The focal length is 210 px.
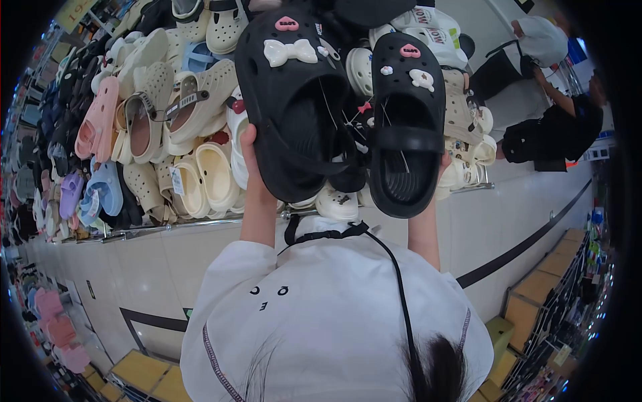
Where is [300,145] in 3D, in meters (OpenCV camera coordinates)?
(-0.011, -0.073, 0.258)

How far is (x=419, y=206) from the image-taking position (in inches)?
9.46

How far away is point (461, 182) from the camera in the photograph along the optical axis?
0.503m

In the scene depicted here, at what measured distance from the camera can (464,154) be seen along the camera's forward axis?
1.645ft

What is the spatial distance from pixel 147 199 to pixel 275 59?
57.8 centimetres

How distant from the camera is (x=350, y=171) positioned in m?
0.466

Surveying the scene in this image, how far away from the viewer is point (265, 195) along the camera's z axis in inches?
11.94

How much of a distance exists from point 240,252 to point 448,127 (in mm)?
578

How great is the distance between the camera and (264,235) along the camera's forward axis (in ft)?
1.084

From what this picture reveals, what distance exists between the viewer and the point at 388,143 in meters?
0.191

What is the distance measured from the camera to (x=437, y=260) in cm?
33.6

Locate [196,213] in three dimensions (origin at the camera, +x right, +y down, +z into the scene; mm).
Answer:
(-319, 32, 524)

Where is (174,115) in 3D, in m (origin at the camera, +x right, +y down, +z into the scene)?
(-0.308, -0.199, 0.366)

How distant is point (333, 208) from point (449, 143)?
0.431 metres

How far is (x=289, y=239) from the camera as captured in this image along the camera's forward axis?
423mm
